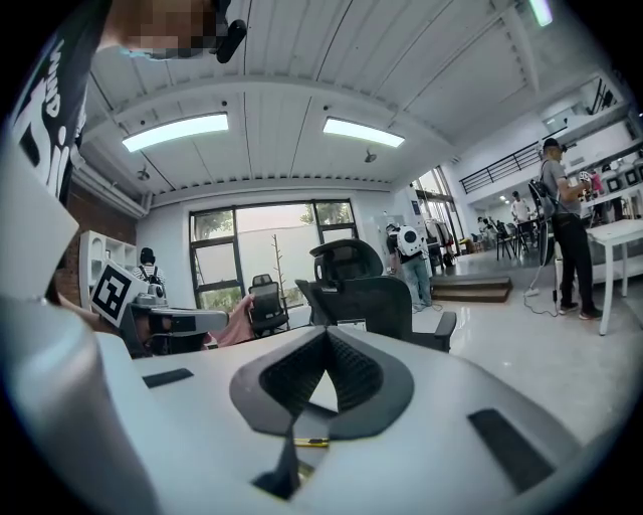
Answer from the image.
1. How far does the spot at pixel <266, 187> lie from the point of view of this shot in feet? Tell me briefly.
8.8 feet from the camera.
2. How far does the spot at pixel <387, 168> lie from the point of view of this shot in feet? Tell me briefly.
9.8 feet from the camera.
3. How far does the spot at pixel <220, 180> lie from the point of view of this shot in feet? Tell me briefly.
7.7 feet from the camera.
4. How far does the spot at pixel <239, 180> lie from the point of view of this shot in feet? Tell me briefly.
8.2 feet from the camera.
